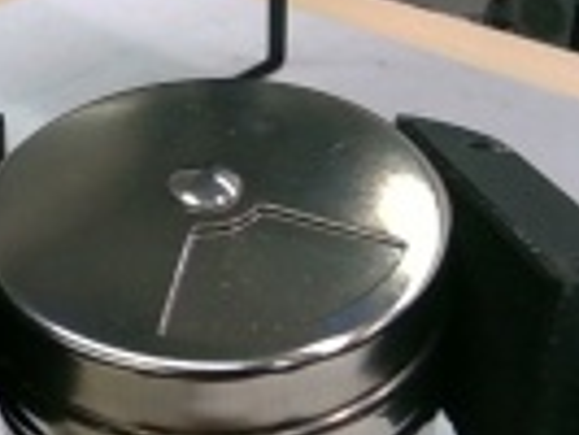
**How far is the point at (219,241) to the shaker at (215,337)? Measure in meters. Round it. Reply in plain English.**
The distance from the point at (219,241) to the shaker at (215,337) is 0.01 metres.

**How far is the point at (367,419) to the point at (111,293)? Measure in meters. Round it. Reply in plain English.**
The distance from the point at (367,419) to the point at (111,293) is 0.02 metres.

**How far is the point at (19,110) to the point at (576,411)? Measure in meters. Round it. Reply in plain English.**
The distance from the point at (19,110) to the point at (576,411) is 0.44 metres.

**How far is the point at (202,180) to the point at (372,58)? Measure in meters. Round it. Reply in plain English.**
The distance from the point at (202,180) to the point at (372,58) is 0.46 metres.

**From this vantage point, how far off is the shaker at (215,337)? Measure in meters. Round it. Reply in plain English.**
In camera coordinates, the shaker at (215,337) has a depth of 0.07 metres.

